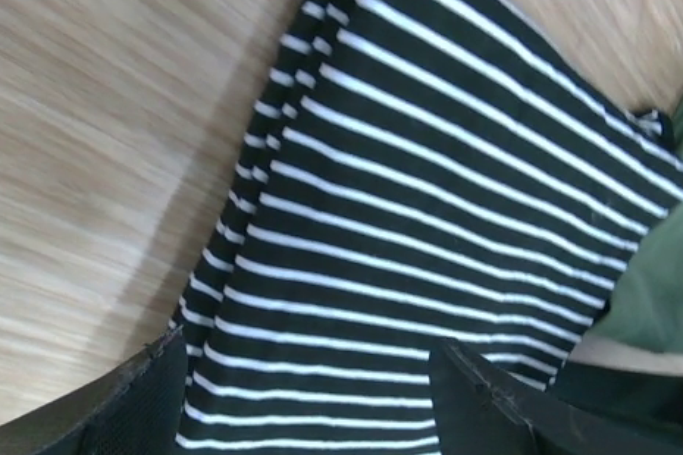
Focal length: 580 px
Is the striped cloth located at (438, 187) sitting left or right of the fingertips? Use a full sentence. Horizontally, the striped cloth located at (438, 187) is offset from the gripper to the right.
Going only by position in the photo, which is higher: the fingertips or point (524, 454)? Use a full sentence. In the photo, the fingertips appear higher than point (524, 454).
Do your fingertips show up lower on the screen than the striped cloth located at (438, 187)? Yes.
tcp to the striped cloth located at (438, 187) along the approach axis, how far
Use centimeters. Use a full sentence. In the gripper's forward direction, the gap from the tips to the striped cloth located at (438, 187) measures 5.6 cm.
